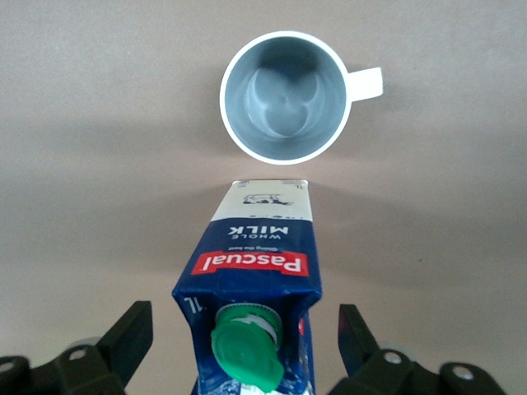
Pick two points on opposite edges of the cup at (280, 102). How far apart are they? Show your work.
True size ≈ 8.1 cm
Edge pixels: (238, 145), (332, 50)
Size in the image = sqrt((332 - 238)^2 + (145 - 50)^2) = 134 px
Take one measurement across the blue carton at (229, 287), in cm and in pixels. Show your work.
True size ≈ 6.2 cm
Edge pixels: (175, 287), (320, 287)
Size in the image = 320 - 175 = 145 px
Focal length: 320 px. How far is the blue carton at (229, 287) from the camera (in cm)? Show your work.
Distance from the camera = focal length * true size / size in the image = 320 * 6.2 / 145 = 13.7 cm
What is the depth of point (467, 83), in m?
0.279
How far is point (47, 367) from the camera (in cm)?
10.5
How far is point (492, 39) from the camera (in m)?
0.267
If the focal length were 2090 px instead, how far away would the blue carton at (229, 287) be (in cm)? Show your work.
Distance from the camera = focal length * true size / size in the image = 2090 * 6.2 / 145 = 89.4 cm
